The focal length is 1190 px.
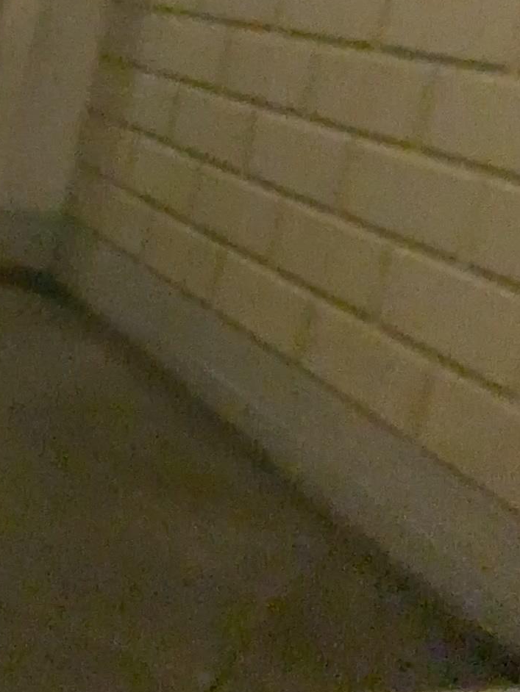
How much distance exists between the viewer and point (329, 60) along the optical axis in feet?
13.2

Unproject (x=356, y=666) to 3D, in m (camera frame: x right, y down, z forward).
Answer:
(0.22, 0.75, 2.95)

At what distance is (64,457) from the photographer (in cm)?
380

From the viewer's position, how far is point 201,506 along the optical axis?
3.71 meters

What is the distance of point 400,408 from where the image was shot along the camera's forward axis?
143 inches

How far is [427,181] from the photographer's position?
3.57 m

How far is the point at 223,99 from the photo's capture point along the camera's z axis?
4.63 m

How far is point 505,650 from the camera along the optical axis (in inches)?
122

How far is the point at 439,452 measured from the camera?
3.48 m

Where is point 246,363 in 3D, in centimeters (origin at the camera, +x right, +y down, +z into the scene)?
(-5, 6, 434)

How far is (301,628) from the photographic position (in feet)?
10.2
